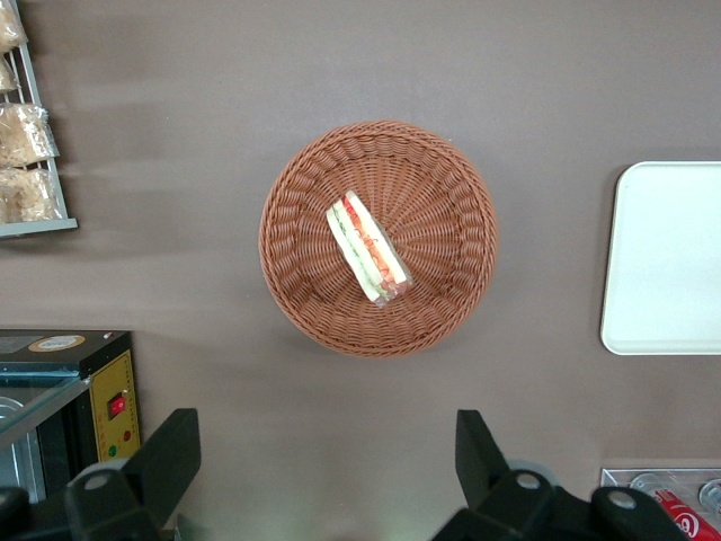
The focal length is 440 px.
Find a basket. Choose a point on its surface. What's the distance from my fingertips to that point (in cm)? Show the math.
Where the fingertips would meet: pixel (331, 416), depth ≈ 16.3 cm
Basket: pixel (451, 169), depth ≈ 53.0 cm
Ahead = object depth - fingertip depth = 53.0 - 16.3 = 36.7 cm
Right of the fingertips ≈ 11.8 cm
Down from the fingertips ≈ -18.2 cm
Distance = √(ahead² + right² + down²) = √(36.7² + 11.8² + (-18.2)²) = 42.6 cm
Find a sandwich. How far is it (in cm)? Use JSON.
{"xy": [366, 249], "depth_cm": 49.6}
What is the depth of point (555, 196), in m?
0.580
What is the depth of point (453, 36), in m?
0.542
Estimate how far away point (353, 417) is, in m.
0.647
